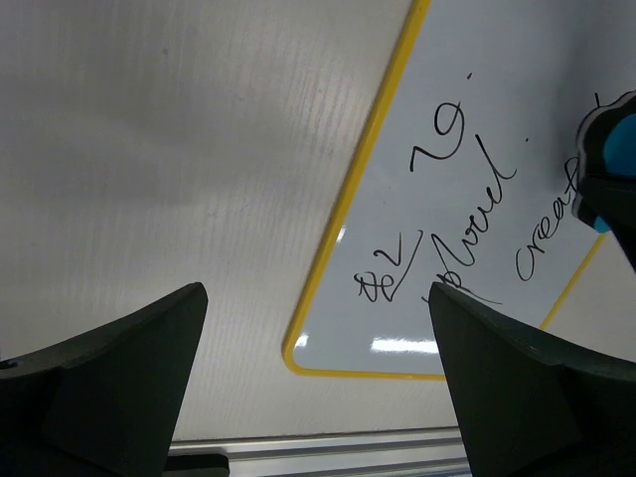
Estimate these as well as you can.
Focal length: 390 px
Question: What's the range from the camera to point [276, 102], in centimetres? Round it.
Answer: 18cm

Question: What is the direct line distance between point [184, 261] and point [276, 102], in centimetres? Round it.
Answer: 9cm

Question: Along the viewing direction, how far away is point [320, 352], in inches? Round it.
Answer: 10in

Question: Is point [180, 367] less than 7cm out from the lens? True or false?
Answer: False

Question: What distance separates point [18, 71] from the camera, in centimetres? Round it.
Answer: 15cm

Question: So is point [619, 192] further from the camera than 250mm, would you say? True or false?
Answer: False

